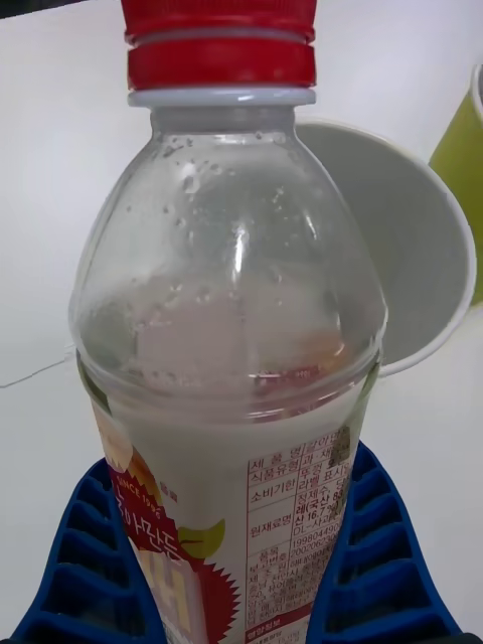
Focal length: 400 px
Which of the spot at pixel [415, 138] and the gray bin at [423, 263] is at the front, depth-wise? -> The gray bin at [423, 263].
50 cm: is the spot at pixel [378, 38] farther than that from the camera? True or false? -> True.
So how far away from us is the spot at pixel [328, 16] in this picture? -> 70.4 cm.
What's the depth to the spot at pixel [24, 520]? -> 38.6 cm.
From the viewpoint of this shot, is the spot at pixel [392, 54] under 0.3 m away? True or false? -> False.
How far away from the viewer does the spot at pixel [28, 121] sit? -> 57.3 cm.
